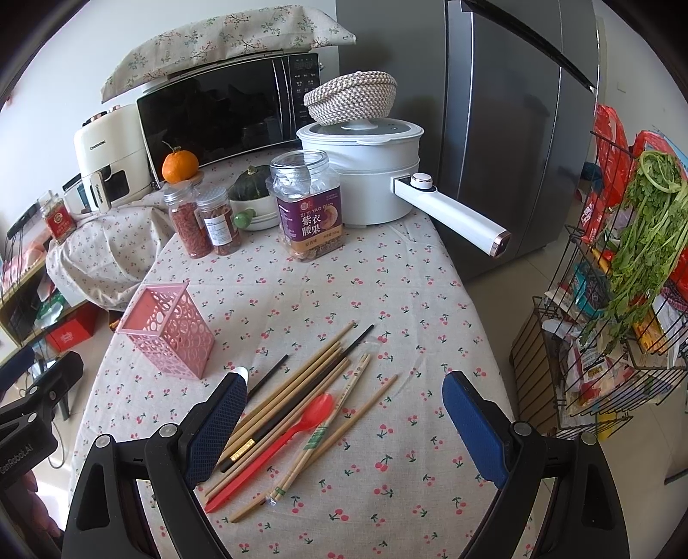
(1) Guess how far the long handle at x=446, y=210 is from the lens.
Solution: About 338 mm.
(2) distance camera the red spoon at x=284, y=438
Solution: About 232 mm.
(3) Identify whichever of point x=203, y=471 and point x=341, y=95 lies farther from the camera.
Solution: Point x=341, y=95.
